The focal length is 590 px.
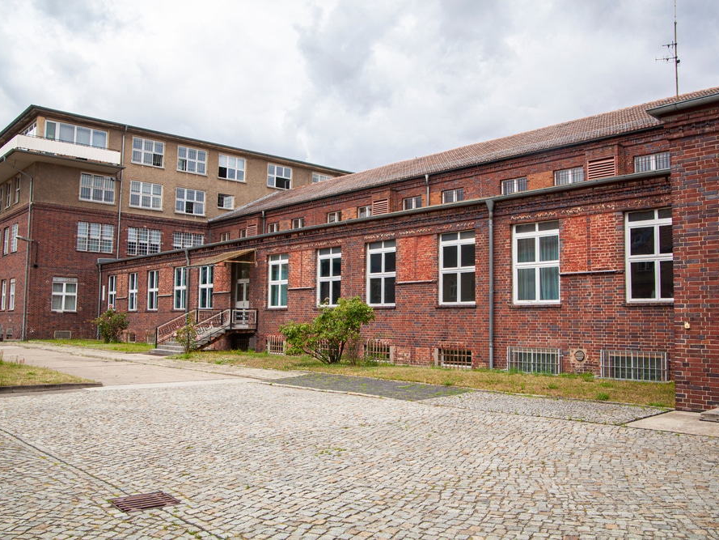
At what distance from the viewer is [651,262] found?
13.7m

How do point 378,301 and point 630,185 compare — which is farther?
point 378,301

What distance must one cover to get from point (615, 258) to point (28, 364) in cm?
1649

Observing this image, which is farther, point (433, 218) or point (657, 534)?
point (433, 218)

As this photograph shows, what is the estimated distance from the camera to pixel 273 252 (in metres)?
24.3

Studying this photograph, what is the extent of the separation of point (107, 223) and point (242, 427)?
33.7 meters

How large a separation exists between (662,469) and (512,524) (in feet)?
7.92

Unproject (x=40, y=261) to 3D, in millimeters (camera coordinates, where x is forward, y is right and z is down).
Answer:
(35802, -19015, -532)

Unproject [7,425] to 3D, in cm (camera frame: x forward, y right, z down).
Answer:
(833, -488, 215)

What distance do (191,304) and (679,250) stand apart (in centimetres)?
2403

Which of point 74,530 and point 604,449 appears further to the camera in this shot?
point 604,449

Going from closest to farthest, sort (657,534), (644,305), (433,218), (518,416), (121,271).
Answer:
(657,534)
(518,416)
(644,305)
(433,218)
(121,271)

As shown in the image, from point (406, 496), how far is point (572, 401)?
6.23 m

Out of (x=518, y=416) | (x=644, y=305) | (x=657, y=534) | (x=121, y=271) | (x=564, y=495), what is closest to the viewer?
(x=657, y=534)

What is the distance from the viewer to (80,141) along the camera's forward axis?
37.1 metres

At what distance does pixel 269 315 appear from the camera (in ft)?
79.0

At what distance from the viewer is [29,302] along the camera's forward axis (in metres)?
35.3

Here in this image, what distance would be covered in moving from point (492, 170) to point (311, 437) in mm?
18542

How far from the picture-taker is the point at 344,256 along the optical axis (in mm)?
20949

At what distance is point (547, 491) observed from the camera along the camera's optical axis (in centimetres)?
525

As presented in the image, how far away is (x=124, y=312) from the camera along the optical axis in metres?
34.5

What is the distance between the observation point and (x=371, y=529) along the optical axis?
437cm

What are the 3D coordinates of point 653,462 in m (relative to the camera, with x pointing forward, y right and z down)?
(6.19, 3.09, 2.02)
